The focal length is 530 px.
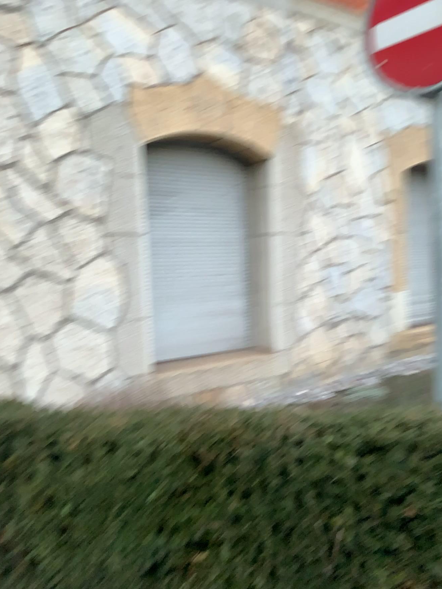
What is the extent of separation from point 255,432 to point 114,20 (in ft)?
11.5

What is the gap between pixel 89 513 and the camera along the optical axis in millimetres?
1693

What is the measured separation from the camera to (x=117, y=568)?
5.41 ft

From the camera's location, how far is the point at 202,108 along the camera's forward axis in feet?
14.9

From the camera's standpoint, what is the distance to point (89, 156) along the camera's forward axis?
3.91m

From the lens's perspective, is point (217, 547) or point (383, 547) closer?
point (217, 547)

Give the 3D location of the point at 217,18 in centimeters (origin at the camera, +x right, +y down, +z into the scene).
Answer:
(-3, -244, 464)

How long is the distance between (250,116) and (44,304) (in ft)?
8.40

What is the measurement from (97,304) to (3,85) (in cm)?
163

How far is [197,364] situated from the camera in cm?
485

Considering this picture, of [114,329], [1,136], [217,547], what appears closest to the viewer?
[217,547]

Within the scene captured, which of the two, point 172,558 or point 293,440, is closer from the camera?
point 172,558

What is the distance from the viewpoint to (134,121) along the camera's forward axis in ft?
13.7

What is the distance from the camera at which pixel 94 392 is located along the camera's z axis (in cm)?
395

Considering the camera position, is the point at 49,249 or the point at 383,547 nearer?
the point at 383,547

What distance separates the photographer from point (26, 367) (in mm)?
3655

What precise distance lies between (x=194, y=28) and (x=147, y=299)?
236cm

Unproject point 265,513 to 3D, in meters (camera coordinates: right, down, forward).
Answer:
(0.13, 0.66, 1.61)

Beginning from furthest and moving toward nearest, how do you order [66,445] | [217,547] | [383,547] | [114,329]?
1. [114,329]
2. [66,445]
3. [383,547]
4. [217,547]

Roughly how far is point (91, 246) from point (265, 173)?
6.21 feet

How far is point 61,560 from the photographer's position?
170 cm

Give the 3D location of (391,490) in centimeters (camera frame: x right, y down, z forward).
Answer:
(54, 62, 171)

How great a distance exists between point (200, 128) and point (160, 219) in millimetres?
855
